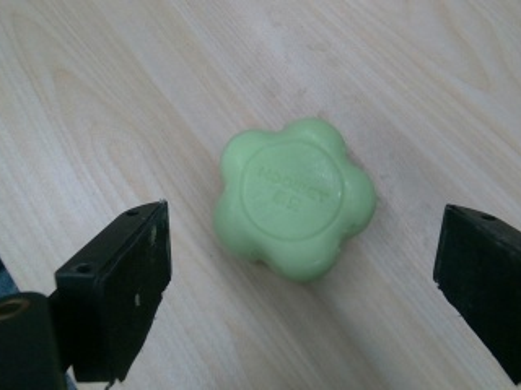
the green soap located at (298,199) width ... 58 mm
